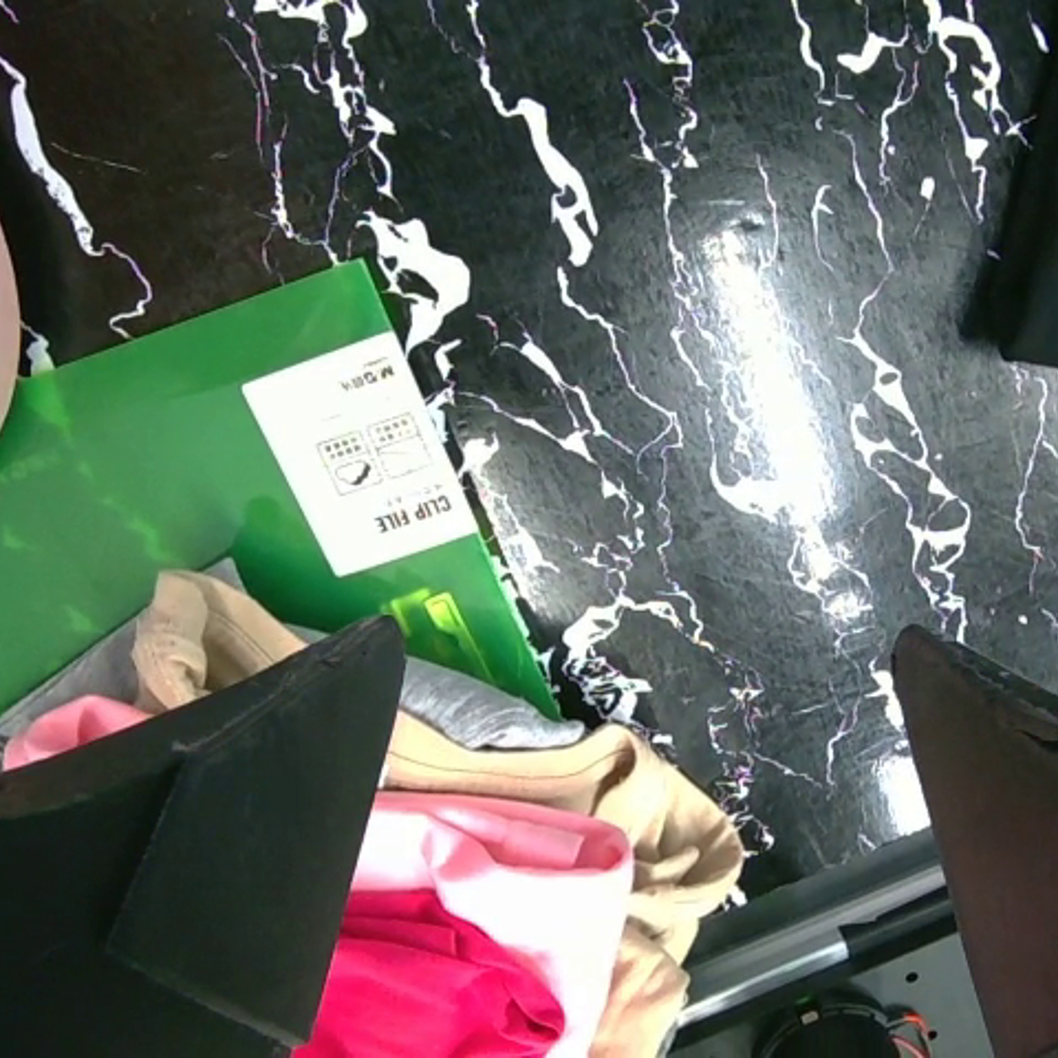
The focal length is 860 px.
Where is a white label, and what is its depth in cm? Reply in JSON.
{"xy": [344, 424], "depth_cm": 27.8}
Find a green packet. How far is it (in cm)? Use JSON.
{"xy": [263, 435], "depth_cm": 27.8}
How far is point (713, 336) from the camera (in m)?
0.299
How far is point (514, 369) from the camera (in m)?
0.292
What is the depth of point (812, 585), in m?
0.335
